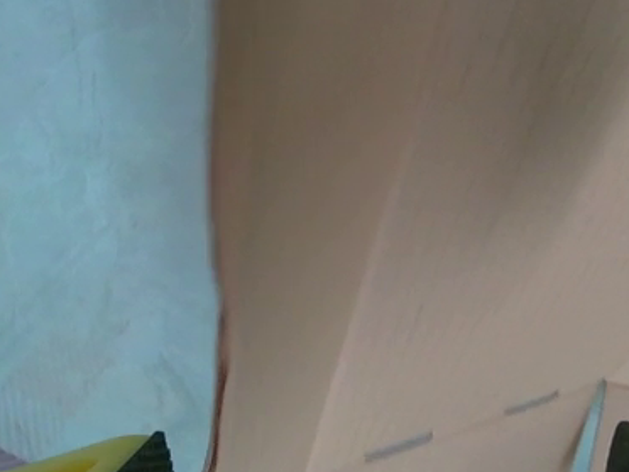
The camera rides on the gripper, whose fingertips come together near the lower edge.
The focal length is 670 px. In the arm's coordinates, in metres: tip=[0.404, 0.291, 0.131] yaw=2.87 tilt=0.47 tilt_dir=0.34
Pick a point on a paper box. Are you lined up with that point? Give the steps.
Paper box: pixel (574, 85)
Where the gripper would land: (527, 145)
Offset right in the picture ≈ 0.007 m
Offset up in the picture ≈ 0.010 m
Picture right, in the arm's axes = (cos(yaw), sin(yaw)) = (cos(2.87), sin(2.87)) = (-0.963, 0.268)
Picture up, in the arm's axes = (-sin(yaw), cos(yaw)) = (-0.268, -0.963)
Move = offset right × picture right + offset up × picture up = 0.007 × (-0.963, 0.268) + 0.010 × (-0.268, -0.963) = (-0.009, -0.008) m
New position = tip + move = (0.404, 0.291) + (-0.009, -0.008) = (0.395, 0.283) m
Length of the move = √((-0.009)² + (-0.008)²) = 0.012 m
Lined up (within 0.02 m)? 0.012 < 0.02, so yes
